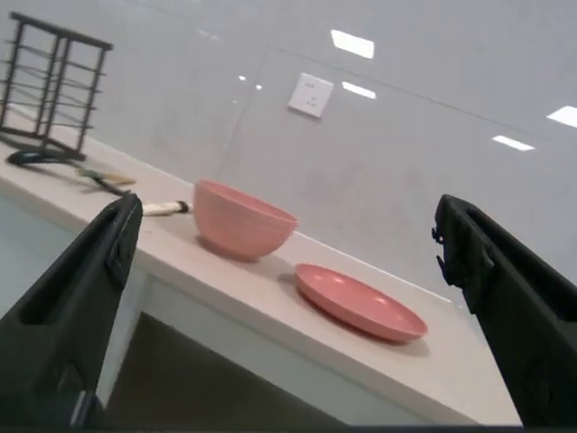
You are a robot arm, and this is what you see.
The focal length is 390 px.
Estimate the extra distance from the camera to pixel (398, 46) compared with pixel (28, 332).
83 centimetres
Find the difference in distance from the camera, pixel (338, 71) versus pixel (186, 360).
54 centimetres
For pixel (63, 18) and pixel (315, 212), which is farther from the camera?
Pixel (63, 18)
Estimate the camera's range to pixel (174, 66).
105 centimetres
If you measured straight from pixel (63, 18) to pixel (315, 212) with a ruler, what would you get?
97 centimetres
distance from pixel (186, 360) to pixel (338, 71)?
76 centimetres
